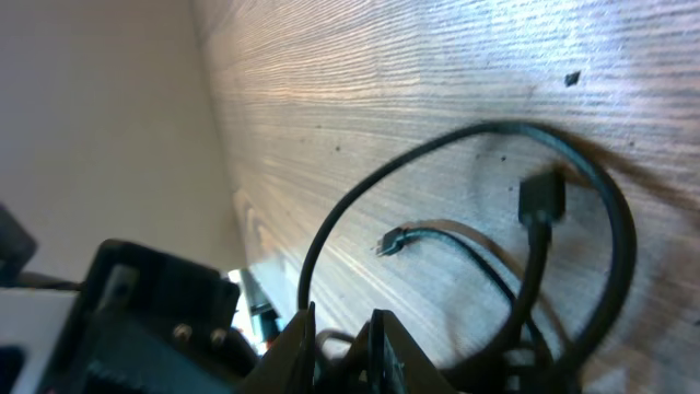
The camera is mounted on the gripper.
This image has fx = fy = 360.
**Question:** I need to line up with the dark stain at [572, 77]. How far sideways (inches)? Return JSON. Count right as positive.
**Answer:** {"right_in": 3}

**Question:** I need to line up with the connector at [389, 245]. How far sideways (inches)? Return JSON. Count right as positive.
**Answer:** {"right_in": 1}

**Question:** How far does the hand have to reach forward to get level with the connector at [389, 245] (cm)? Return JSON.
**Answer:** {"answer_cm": 14}

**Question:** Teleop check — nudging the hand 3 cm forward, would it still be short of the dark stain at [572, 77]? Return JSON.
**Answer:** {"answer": true}

